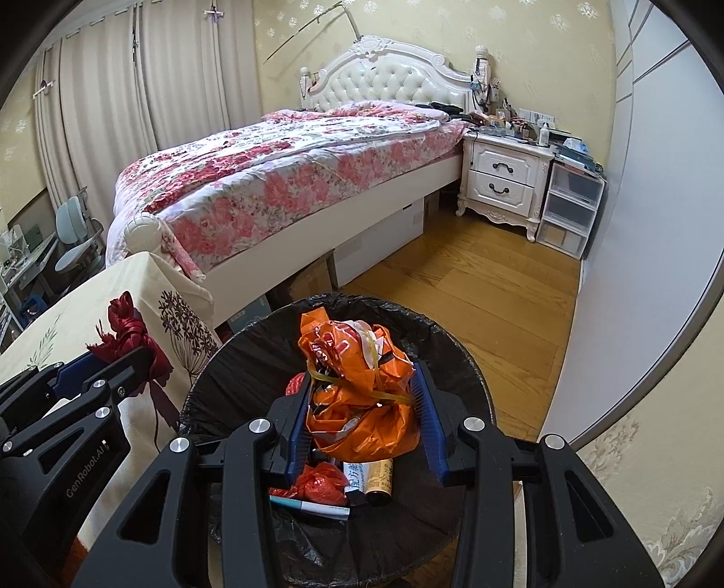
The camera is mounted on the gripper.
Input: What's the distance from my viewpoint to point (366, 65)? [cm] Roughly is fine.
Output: 165
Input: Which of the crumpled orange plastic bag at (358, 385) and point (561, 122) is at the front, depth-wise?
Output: crumpled orange plastic bag at (358, 385)
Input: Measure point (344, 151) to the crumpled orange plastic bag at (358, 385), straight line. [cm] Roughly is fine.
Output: 89
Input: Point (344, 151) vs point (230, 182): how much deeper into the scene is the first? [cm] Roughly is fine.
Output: 22
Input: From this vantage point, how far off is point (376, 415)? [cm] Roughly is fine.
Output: 9
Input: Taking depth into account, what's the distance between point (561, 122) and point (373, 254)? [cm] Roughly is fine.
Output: 154
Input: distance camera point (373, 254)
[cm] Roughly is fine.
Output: 125
